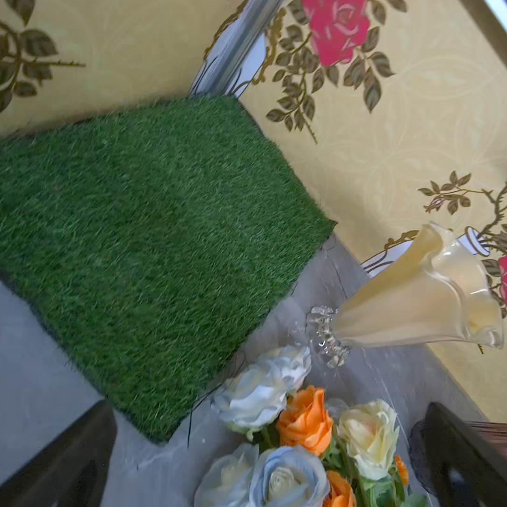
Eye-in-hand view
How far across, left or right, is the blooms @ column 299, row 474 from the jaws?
Probably 3.2 centimetres right.
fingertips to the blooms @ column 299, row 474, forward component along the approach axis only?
Still 10.2 centimetres.
